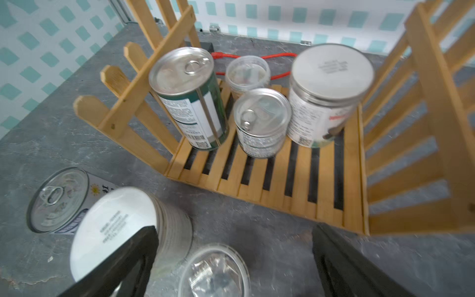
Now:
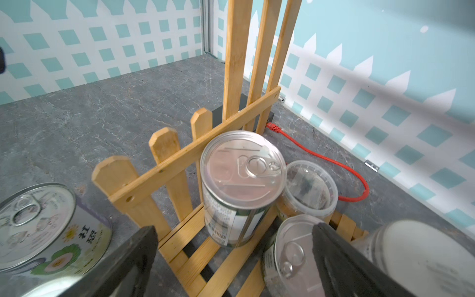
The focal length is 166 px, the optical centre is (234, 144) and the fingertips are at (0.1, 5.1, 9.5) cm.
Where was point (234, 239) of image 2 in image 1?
[210, 135]
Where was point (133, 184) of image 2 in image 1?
[109, 114]
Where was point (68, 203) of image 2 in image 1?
[80, 175]
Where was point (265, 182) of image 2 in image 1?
[201, 72]
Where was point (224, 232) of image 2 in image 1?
[199, 131]
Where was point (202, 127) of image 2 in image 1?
[138, 58]
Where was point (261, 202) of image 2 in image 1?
[200, 82]
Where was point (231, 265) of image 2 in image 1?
[220, 158]
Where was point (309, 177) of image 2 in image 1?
[248, 68]
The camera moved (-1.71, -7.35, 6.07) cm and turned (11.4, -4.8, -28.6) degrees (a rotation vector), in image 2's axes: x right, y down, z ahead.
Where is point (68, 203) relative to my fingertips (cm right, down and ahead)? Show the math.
Match in image 1: (80, 175)
Lens distortion: small
Without the rotation = (80, 175) rotated by (-11.4, 4.8, 28.6) degrees = (98, 134)
Parallax in y = 134 - 203 = -69 px
Pixels from centre = 134 - 144 = -10 px
Depth = (focal length · move down - pixels from centre · move ahead) / parallax = (166 · (-7.35) - (-10) · 6.07) / (-69) = (-1220.1 - (-60.7)) / (-69) = -1159.4 / (-69) = 16.8 cm
Right of the camera ≈ -16.8 cm
Down from the camera ≈ 5.6 cm
From the fingertips = (right, down, depth) - fingertips = (-16.8, 5.6, 16.8) - (0.1, 5.1, 9.5) = (-16.9, 0.5, 7.3) cm
Between the fingers? no
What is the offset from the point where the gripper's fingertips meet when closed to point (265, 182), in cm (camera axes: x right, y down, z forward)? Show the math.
Match in image 1: (201, 72)
Lens distortion: small, but non-square pixels can throw off triangulation
Depth by eye ≈ 14.1 cm
Right of the camera ≈ 2.7 cm
Down from the camera ≈ 3.0 cm
From the fingertips = (right, down, depth) - fingertips = (2.7, 3.0, 14.1) - (0.1, 5.1, 9.5) = (2.6, -2.1, 4.6) cm
Between the fingers? no
